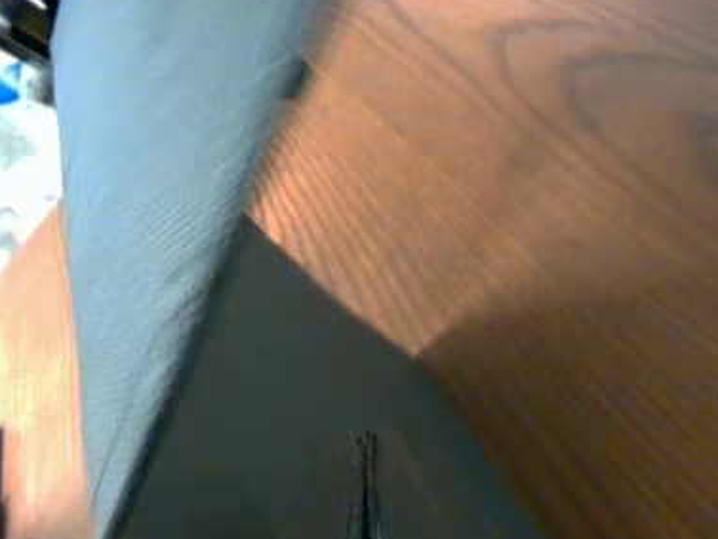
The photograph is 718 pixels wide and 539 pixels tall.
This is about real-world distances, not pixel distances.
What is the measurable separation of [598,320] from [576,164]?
0.11 metres

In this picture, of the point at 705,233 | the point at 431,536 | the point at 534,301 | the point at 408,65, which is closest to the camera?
the point at 431,536

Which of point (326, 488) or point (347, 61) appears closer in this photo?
point (326, 488)

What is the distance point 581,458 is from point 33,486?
52.3cm

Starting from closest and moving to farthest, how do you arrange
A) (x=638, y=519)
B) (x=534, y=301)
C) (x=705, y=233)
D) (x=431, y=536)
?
(x=431, y=536) → (x=638, y=519) → (x=705, y=233) → (x=534, y=301)

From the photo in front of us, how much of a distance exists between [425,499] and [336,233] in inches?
16.42

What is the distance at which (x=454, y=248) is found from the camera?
0.40 m

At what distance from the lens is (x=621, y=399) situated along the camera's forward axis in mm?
297

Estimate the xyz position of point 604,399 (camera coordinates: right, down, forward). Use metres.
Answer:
(0.120, 0.063, 0.302)

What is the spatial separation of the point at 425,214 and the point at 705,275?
187 millimetres

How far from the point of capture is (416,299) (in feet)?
1.33

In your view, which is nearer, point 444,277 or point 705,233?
point 705,233

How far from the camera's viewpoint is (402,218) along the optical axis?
44.8cm

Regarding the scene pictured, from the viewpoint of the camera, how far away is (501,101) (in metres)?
0.44

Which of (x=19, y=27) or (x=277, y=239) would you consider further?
(x=277, y=239)

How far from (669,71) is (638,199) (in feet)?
0.29

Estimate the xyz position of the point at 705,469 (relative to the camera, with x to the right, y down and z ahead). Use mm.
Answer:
(147, 85, 263)

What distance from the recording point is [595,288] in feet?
1.08

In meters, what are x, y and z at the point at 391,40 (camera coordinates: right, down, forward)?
(0.030, -0.212, 0.567)

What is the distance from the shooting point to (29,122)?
1.07 metres

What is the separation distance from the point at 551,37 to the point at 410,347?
24.7cm

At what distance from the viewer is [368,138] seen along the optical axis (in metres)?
0.52

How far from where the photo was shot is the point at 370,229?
0.46 metres
